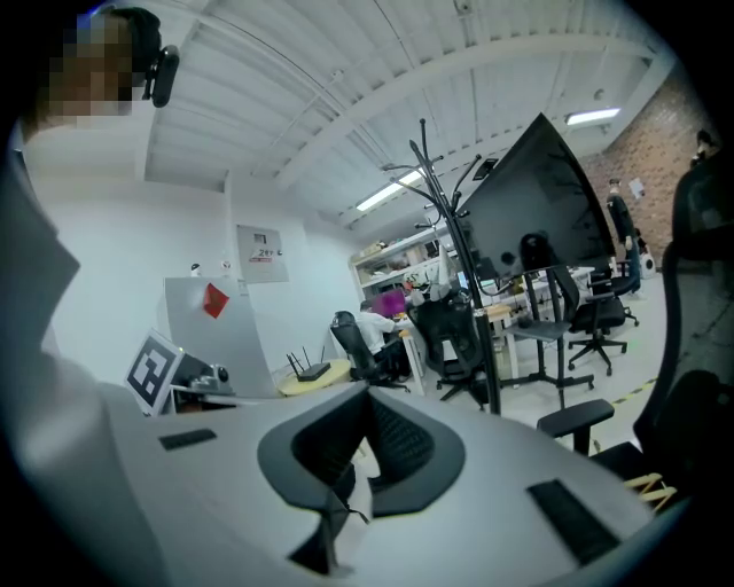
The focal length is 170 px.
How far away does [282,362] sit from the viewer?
1.418 meters

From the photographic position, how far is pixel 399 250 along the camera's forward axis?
2.905 metres

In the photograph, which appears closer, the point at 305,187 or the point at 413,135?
the point at 413,135

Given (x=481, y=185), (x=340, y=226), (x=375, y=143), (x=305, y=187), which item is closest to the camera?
(x=481, y=185)

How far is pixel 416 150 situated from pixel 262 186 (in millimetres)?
1854

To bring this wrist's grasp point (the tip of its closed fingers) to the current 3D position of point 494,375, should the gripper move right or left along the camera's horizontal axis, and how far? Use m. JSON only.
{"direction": "right", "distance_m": 0.503}

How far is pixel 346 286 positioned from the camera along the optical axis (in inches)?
108.94

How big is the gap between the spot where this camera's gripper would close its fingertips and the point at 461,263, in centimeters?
60.0

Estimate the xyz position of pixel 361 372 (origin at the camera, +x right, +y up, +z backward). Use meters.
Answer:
(-0.028, -0.830, -1.710)

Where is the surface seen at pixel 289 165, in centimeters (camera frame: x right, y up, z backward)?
(-85.1, 144.0, -163.2)

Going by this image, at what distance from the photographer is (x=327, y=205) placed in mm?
2788

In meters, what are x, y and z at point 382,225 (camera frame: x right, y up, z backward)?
(0.355, 1.328, -3.310)

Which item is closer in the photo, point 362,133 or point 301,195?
point 362,133

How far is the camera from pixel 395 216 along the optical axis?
10.505 ft

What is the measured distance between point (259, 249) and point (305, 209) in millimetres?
1318

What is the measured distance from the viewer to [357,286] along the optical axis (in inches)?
118.09

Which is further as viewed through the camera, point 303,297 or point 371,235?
point 371,235

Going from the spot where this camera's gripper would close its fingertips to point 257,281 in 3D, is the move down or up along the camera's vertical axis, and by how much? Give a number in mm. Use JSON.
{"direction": "up", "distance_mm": 149}

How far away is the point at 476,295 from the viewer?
556 mm

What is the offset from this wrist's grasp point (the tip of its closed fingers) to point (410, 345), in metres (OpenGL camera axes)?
(0.441, -0.460, -1.488)

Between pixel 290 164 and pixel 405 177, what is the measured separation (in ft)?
4.528

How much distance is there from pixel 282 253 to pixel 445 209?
162.7cm

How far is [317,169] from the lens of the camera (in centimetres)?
191.4

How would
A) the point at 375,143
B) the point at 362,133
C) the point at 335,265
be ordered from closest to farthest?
the point at 362,133, the point at 375,143, the point at 335,265

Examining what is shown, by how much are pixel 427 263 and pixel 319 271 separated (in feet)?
5.002

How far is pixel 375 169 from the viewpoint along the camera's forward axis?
2.214 m

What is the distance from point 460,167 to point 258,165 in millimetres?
3125
